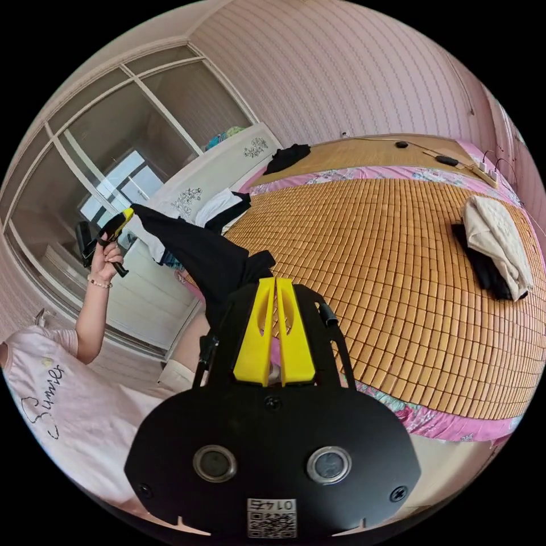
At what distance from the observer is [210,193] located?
3.797 feet

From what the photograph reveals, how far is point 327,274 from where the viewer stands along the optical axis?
0.373 m

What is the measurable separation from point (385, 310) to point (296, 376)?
0.932ft

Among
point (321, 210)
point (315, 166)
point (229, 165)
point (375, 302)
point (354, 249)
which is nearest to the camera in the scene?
point (375, 302)

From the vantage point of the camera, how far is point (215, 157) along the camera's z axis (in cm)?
109.8

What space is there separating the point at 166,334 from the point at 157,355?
0.733 ft

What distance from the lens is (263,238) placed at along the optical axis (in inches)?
26.04

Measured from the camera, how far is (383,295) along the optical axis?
0.275 meters

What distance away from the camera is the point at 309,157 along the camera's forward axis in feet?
3.537

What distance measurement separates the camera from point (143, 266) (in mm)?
1050

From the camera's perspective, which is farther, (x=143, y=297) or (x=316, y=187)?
(x=143, y=297)

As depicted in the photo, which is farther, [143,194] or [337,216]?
[143,194]

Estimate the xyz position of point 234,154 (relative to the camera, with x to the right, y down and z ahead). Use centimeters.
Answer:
(-36.9, -115.0, 118.7)

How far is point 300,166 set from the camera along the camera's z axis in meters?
1.025

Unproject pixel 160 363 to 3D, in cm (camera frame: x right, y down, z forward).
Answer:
(-102.4, 75.7, 110.1)

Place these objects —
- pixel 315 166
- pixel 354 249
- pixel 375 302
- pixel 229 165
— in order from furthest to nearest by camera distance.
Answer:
1. pixel 229 165
2. pixel 315 166
3. pixel 354 249
4. pixel 375 302

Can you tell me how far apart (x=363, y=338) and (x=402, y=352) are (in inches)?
3.02

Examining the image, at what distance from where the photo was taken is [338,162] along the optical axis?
785mm

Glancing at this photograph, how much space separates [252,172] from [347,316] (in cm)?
156.0

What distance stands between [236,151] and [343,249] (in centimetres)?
147.5

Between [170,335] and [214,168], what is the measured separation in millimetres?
1573

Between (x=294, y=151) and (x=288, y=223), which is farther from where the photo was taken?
(x=294, y=151)

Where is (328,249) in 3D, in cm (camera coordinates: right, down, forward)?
(14.9, -7.9, 42.0)
